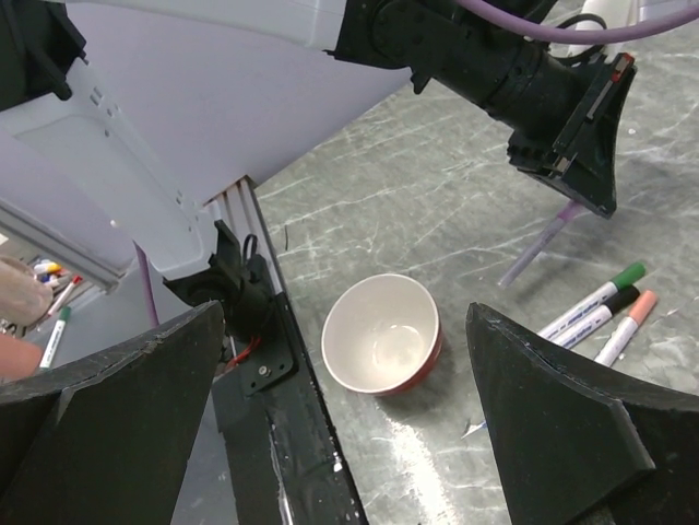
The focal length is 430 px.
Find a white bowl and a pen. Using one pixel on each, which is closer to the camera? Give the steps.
White bowl: at (382, 334), depth ≈ 44.2 cm
Pen: at (647, 301), depth ≈ 35.5 cm
Depths: 35.5 < 44.2
Closer: pen
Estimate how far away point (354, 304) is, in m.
0.43
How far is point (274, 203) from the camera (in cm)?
67.2
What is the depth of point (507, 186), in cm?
49.2
